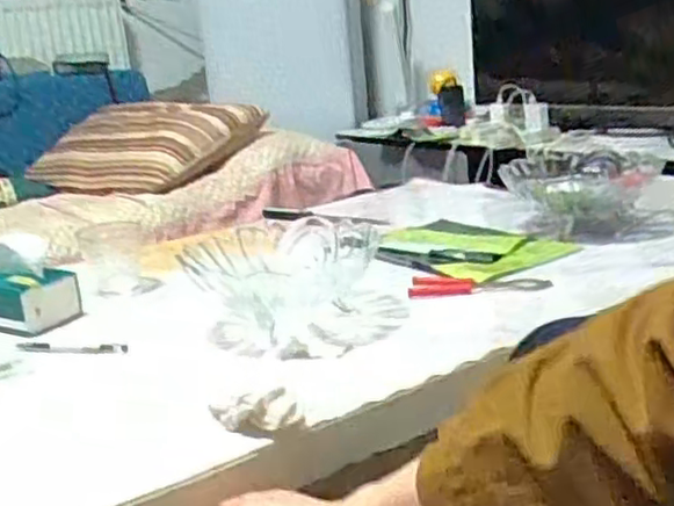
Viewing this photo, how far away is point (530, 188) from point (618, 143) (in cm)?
91.5

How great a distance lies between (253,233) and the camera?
1.023 m

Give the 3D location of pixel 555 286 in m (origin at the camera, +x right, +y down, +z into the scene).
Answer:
(0.256, 0.039, 0.935)

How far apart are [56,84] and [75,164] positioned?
0.619m

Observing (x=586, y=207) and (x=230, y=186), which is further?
(x=230, y=186)

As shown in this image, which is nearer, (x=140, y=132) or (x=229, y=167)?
(x=229, y=167)

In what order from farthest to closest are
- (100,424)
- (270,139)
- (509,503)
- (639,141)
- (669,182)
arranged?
(270,139), (639,141), (669,182), (100,424), (509,503)

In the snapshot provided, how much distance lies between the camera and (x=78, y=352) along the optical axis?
86.6cm

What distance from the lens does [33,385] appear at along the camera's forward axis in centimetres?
81.3

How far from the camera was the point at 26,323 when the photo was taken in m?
0.952

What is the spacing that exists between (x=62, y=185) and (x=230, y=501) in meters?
1.798

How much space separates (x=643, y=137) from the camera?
5.874ft

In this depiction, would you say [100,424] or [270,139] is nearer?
[100,424]

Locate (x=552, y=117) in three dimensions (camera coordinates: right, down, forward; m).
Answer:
(0.544, -0.341, 2.008)

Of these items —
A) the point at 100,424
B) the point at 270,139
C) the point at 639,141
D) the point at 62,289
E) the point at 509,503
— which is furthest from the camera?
the point at 270,139

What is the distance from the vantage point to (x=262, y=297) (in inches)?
32.18

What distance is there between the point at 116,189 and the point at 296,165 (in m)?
0.467

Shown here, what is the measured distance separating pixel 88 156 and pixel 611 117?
4.717 ft

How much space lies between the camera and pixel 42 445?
0.800 meters

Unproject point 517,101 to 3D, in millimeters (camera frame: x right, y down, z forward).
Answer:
(478, -400, 2100)

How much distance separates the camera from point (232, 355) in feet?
2.749

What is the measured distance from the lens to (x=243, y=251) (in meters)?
1.023

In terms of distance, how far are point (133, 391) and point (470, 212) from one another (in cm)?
78.0
